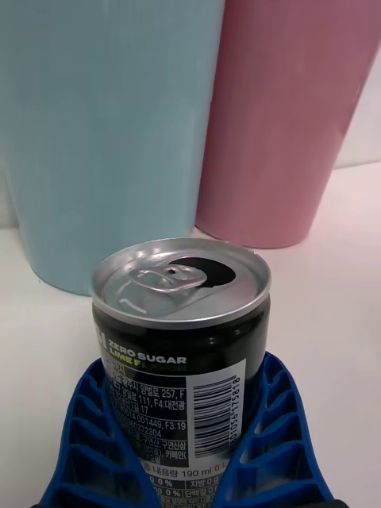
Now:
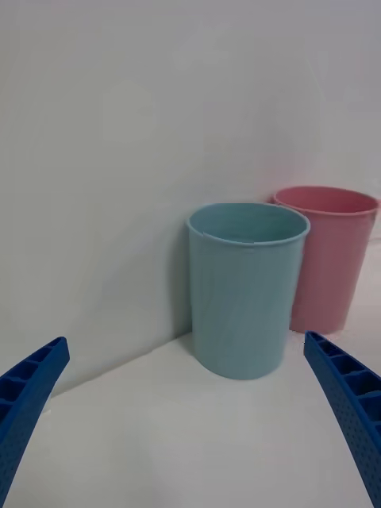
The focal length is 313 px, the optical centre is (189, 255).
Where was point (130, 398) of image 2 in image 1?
out of view
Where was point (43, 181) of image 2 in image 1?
out of view
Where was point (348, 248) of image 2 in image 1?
[333, 89]
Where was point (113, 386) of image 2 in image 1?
out of view
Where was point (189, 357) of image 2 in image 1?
[14, 261]
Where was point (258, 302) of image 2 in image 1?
[99, 129]
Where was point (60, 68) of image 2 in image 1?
out of view
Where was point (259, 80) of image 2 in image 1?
out of view
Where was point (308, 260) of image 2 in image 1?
[252, 105]
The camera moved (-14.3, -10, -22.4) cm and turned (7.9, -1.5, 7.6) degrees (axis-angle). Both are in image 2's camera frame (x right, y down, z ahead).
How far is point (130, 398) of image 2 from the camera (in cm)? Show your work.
Same point in image 1: out of view, so can't triangulate
Depth by eye ≈ 43.0 cm
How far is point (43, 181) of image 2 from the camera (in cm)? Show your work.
Same point in image 1: out of view, so can't triangulate
Depth by eye ≈ 34.7 cm
